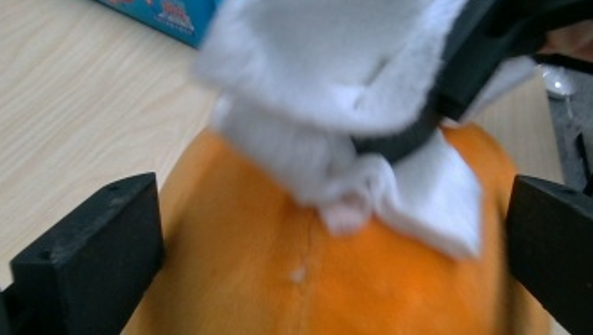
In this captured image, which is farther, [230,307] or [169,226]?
[169,226]

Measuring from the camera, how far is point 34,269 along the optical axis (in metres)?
0.058

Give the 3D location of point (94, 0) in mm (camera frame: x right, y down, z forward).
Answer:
(-165, -136, 315)

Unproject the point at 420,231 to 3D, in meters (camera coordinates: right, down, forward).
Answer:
(0.023, 0.012, 0.073)

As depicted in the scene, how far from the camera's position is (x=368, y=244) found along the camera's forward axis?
0.082 m

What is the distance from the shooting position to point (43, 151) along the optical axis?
0.210 metres

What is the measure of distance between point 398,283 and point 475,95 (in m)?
0.041

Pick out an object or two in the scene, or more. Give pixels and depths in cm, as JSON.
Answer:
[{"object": "orange plush toy", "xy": [339, 291], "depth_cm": 8.0}]

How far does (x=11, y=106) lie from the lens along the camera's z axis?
22.9 cm

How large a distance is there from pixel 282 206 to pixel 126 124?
172 mm

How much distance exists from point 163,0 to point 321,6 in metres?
0.236

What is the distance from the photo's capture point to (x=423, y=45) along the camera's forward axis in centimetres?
7.1

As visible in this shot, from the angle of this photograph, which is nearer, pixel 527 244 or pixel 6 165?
pixel 527 244

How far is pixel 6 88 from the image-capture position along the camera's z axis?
9.39 inches

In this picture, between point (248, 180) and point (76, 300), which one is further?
point (248, 180)

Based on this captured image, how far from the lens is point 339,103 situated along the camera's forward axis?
71 mm

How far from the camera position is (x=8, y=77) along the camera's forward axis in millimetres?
245

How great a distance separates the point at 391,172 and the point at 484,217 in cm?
2.3
